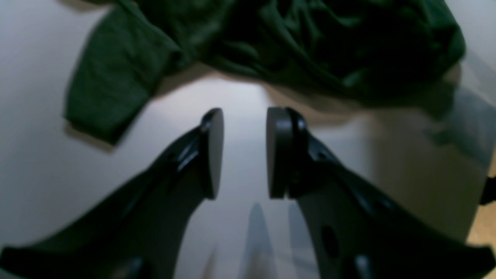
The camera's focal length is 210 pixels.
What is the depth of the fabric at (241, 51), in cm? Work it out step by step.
Actual size ≈ 34.1 cm
Opposite edges: (73, 79), (452, 16)
Size in the image = √((452 − 73)² + (79 − 16)²) = 384 px
Distance from the camera = focal length × actual size ÷ size in the image = 210 × 34.1 ÷ 384 = 18.6 cm
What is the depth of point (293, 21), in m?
0.17
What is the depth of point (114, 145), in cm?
16.6
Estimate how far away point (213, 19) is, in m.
0.19
